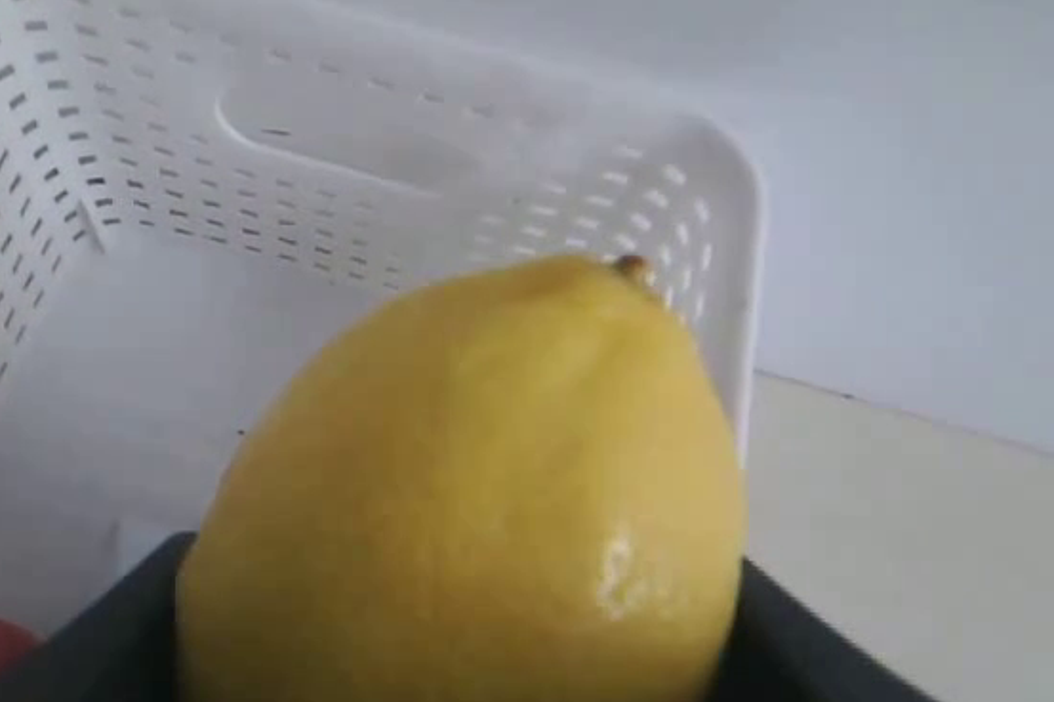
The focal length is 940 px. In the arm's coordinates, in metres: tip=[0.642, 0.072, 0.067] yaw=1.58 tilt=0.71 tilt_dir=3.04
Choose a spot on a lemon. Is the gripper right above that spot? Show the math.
Lemon: pixel (464, 552)
Where the gripper would land: (452, 606)
Gap right in the picture ≈ -0.004 m
Gap up in the picture ≈ 0.001 m
Picture right, in the arm's axes = (cos(yaw), sin(yaw)) = (cos(1.58), sin(1.58)) = (-0.009, 1.000)
Picture up, in the arm's axes = (-sin(yaw), cos(yaw)) = (-1.000, -0.009)
Move = gap right · picture right + gap up · picture up = -0.004 · (-0.009, 1.000) + 0.001 · (-1.000, -0.009) = (-0.001, -0.004) m
Goal = tip + move = (0.642, 0.072) + (-0.001, -0.004) = (0.641, 0.068) m
Length of the move = √((-0.001)² + (-0.004)²) = 0.004 m
Lined up (within 0.02 m)? 0.004 < 0.02, so yes
